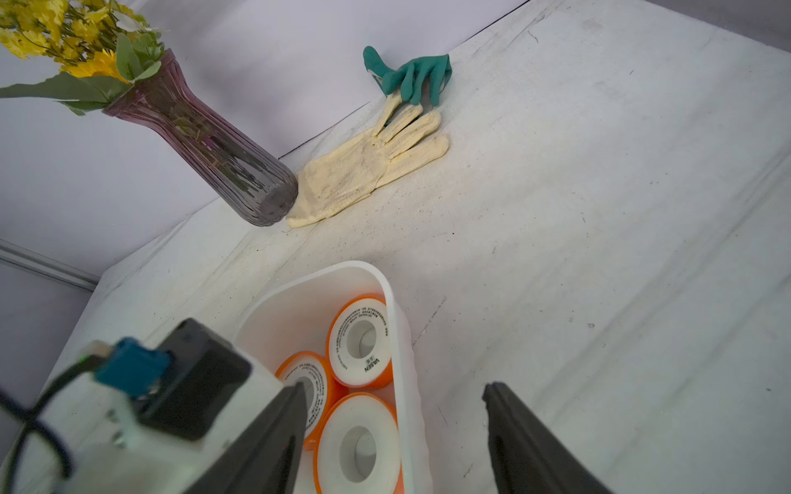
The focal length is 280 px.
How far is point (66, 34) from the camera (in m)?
0.26
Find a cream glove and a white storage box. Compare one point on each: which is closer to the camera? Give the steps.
Cream glove: at (380, 155), depth ≈ 39.3 cm
White storage box: at (311, 294), depth ≈ 26.2 cm
Compare the depths: 26.2 < 39.3
Closer: white storage box
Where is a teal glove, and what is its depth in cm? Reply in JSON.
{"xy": [427, 66], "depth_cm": 38.3}
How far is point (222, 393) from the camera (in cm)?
11.4
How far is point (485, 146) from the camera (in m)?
0.32
